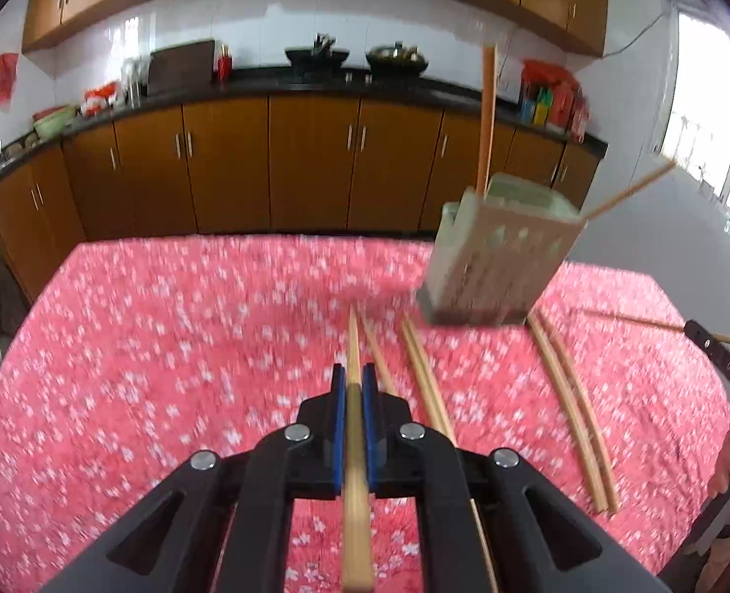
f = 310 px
1. Is it the case that the point at 536,180 lies farther from the camera than the point at 519,398?
a: Yes b: No
a
2. Is it the case that the point at 250,103 lies farther from the camera than the point at 475,203?
a: No b: Yes
b
3. Is it the case that the point at 145,223 lies farther from the camera than the point at 593,244?
a: No b: Yes
a
4. If I'm looking through this camera, how far away is the point at 572,214?
a: 235 millimeters b: 427 millimeters c: 129 millimeters d: 71 millimeters
a
5. How far would I have to move to get from the point at 475,203 to the point at 250,103 in a straight line?
a: 296 millimeters b: 1184 millimeters c: 592 millimeters d: 148 millimeters
b
6. In the actual world, the point at 593,244 is how far from the point at 519,398?
a: 1917 millimeters b: 3946 millimeters
a
